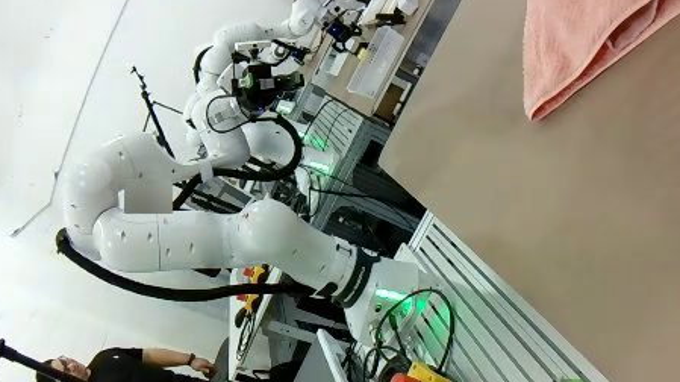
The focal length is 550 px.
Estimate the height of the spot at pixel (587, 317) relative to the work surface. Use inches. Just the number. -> 0.0
